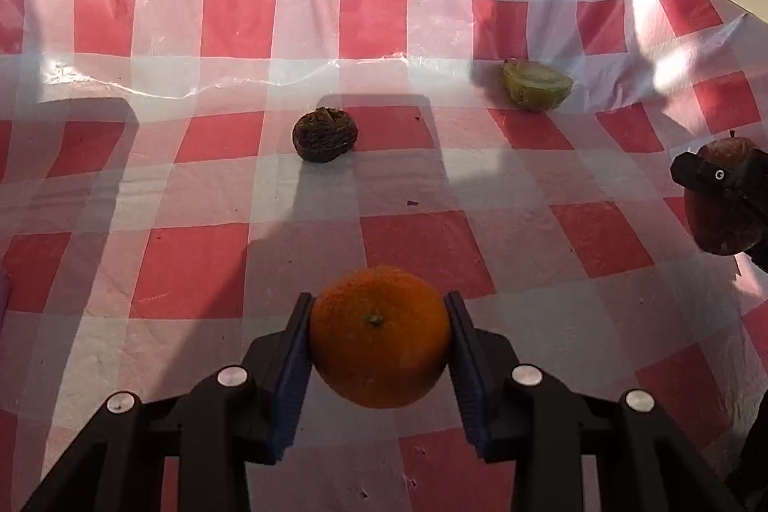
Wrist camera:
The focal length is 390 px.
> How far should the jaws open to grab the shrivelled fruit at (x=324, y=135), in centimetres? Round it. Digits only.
4
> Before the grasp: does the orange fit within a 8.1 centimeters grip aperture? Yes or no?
yes
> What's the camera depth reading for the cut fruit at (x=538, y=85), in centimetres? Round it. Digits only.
27
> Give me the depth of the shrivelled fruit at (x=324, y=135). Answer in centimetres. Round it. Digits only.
22
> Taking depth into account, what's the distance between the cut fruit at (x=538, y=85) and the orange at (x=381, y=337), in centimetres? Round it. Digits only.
25
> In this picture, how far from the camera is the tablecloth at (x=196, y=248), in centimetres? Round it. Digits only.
18
